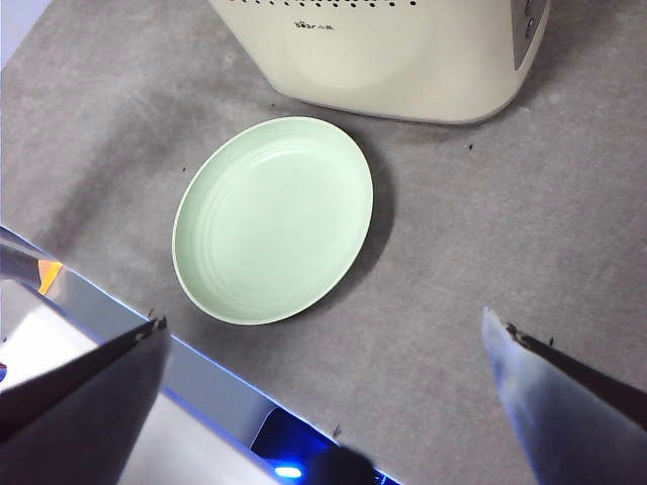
- Is there a plate in this image? Return JSON.
- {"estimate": true}
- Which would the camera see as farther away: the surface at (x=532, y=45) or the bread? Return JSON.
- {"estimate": null}
- Depth of the surface at (x=362, y=337) from the viewer in millimetres? A rough figure will do. Return JSON.
- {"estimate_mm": 354}
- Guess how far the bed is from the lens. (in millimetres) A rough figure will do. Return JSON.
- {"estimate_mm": null}
